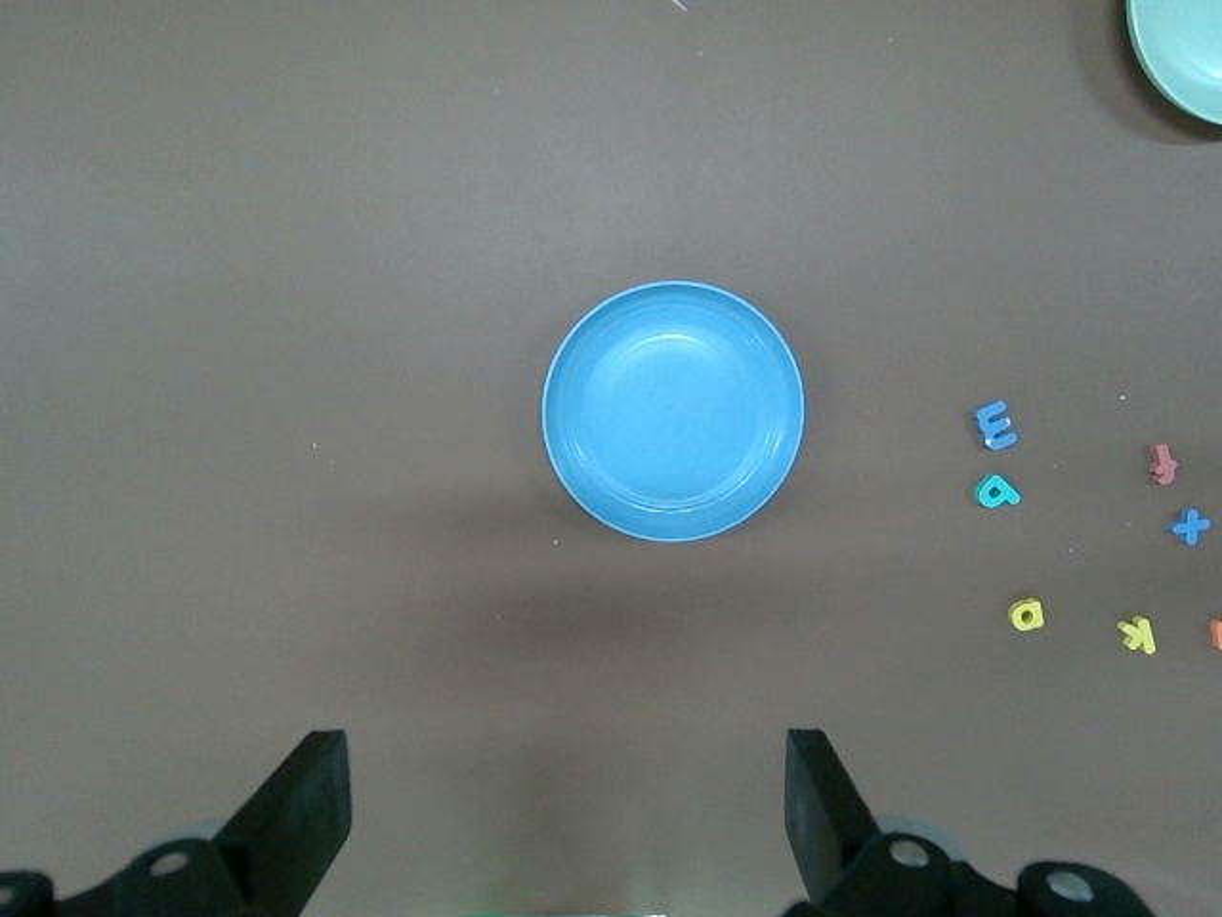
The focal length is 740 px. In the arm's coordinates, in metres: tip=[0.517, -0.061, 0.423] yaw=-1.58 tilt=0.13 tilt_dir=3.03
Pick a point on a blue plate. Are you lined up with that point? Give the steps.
Blue plate: at (673, 392)
Spot straight below the gripper: (610, 428)
Gap right in the picture ≈ 0.050 m
Gap up in the picture ≈ 0.027 m
Picture right, in the arm's axes = (cos(yaw), sin(yaw)) = (cos(-1.58), sin(-1.58)) = (-0.009, -1.000)
Picture up, in the arm's axes = (-sin(yaw), cos(yaw)) = (1.000, -0.009)
Move = gap right * picture right + gap up * picture up = 0.050 * (-0.009, -1.000) + 0.027 * (1.000, -0.009) = (0.027, -0.050) m
New position = tip + move = (0.517, -0.061) + (0.027, -0.050) = (0.544, -0.111) m
Length of the move = sqrt(0.027^2 + (-0.050)^2) = 0.057 m
Lined up (within 0.02 m)? 0.057 >= 0.02, so no
